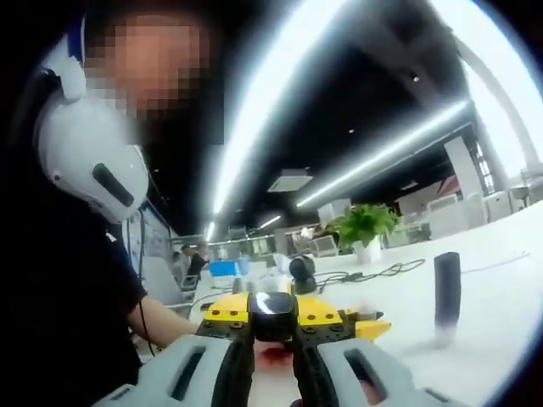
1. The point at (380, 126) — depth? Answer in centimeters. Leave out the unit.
273.0
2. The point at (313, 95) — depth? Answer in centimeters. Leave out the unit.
202.8
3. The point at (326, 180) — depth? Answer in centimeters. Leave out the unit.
464.7
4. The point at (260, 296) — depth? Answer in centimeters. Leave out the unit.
10.0
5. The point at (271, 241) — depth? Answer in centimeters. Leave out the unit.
540.3
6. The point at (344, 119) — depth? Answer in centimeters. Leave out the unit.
253.4
